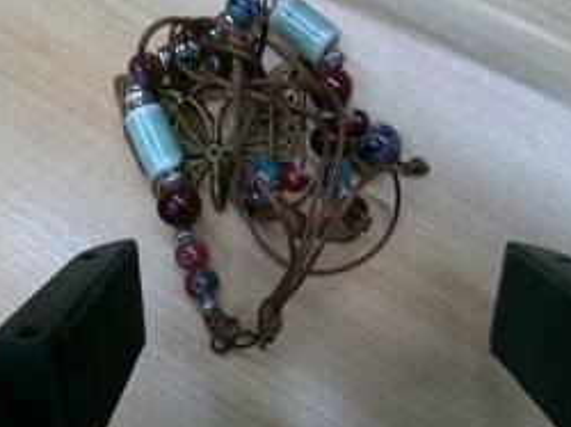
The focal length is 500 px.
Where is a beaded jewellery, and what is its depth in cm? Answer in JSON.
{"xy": [240, 122], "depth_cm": 11.3}
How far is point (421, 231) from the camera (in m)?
0.116
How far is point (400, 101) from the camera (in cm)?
11.7
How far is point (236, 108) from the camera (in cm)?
11.1
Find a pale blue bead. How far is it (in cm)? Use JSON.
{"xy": [149, 129], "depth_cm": 10.9}
